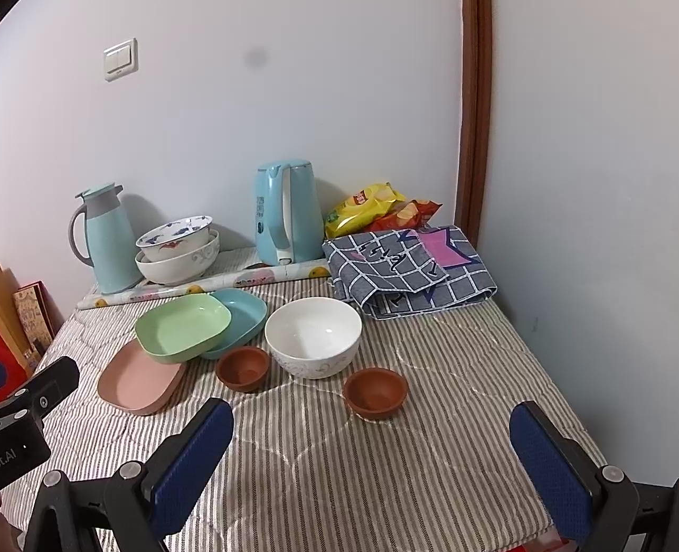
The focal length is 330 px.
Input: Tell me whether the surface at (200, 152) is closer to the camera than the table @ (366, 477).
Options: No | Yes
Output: No
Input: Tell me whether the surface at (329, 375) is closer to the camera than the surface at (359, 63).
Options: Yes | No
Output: Yes
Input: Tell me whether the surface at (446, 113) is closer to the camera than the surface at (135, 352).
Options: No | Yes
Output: No
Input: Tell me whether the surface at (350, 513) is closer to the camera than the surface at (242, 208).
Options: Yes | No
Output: Yes
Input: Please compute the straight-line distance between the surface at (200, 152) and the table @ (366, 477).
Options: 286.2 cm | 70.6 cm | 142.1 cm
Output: 70.6 cm
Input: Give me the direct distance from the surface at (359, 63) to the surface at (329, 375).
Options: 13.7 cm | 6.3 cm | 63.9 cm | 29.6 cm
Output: 63.9 cm
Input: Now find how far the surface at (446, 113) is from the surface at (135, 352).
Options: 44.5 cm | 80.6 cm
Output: 80.6 cm
